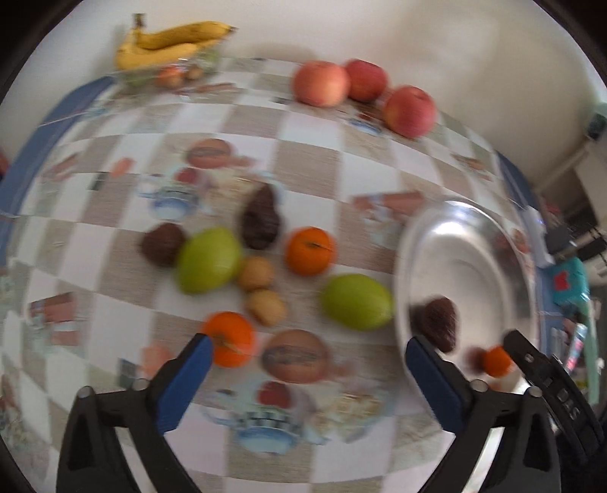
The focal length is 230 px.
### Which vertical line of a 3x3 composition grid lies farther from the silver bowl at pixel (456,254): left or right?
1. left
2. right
1

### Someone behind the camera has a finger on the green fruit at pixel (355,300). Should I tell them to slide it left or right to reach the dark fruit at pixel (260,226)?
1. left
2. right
1

